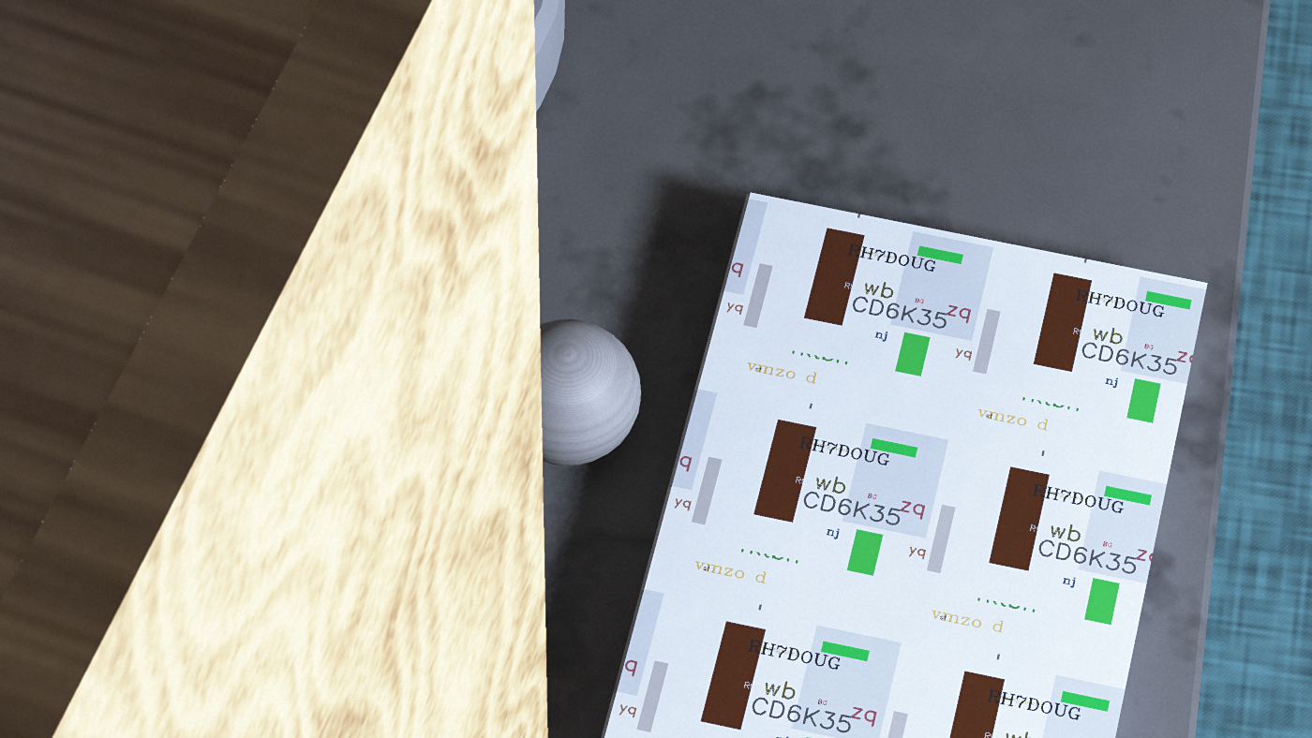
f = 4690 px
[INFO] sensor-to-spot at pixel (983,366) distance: 1.28 meters
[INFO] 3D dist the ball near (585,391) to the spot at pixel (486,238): 0.59 meters
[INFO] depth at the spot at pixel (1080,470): 1.26 meters
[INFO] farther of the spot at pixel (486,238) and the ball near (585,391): The ball near (585,391)
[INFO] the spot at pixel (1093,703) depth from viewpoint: 1.22 meters
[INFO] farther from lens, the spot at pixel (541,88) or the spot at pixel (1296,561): The spot at pixel (1296,561)
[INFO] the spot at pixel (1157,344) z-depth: 1.28 meters
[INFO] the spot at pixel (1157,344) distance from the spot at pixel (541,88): 0.19 meters
